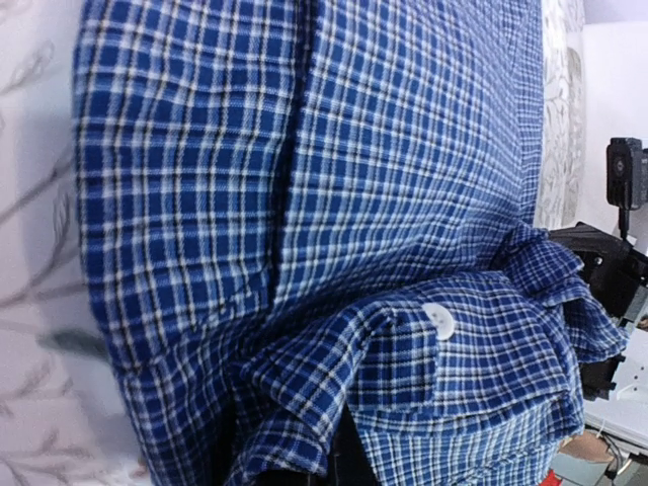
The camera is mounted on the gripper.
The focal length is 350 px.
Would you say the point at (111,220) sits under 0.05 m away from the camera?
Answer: No.
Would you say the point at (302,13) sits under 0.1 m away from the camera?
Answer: Yes.
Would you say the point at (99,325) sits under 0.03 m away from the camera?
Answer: No.
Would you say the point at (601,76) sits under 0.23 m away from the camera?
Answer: No.
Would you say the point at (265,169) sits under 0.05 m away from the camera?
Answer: No.
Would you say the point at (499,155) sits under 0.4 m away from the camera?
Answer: Yes.
